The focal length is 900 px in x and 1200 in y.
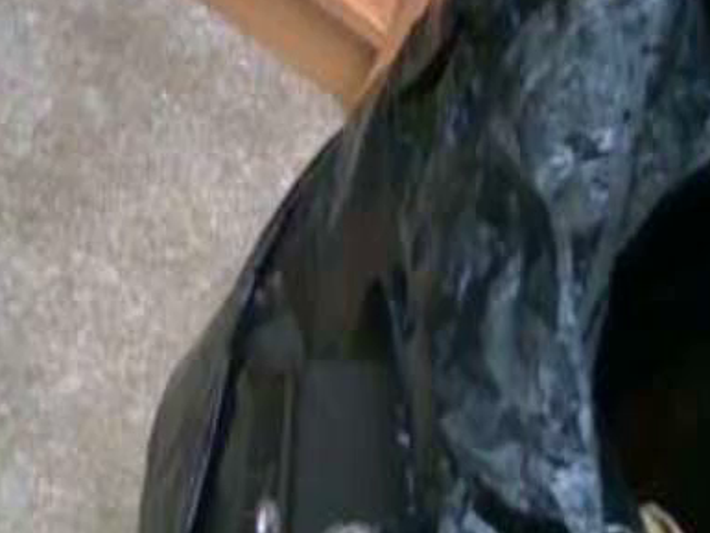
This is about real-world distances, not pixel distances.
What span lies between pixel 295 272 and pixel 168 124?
0.466m

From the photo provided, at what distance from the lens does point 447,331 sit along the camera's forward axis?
0.321 ft

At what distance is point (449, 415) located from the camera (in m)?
0.094

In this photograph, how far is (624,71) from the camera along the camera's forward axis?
0.105 m

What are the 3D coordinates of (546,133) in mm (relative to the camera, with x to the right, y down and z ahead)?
(21, -11, 101)

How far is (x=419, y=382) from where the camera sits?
0.102 meters

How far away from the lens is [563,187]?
0.099 meters

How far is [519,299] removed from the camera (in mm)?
95

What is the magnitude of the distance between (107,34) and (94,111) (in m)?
0.055

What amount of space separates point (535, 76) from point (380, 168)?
0.033 metres

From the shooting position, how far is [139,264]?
0.531 meters

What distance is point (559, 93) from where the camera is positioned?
10.2 cm

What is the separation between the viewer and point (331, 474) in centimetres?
10.5

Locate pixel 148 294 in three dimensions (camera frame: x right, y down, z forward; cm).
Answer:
(-12.0, 1.3, 52.5)

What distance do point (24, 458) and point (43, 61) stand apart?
20.9cm

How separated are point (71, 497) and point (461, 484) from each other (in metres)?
0.393

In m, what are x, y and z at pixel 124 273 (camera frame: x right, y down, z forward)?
(-0.134, 0.004, 0.522)
